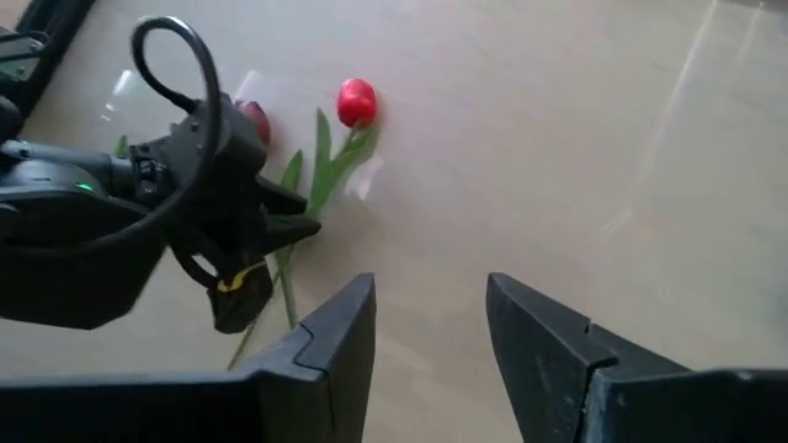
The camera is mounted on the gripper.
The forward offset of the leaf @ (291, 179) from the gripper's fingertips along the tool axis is 26.5 cm.
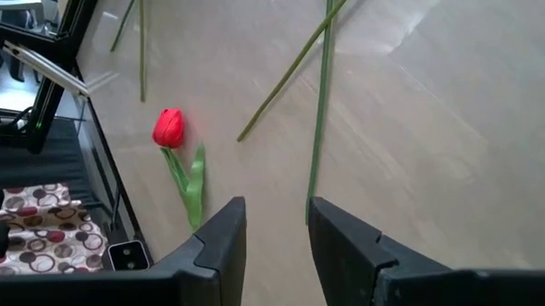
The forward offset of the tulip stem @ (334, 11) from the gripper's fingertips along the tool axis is 16.1 cm.
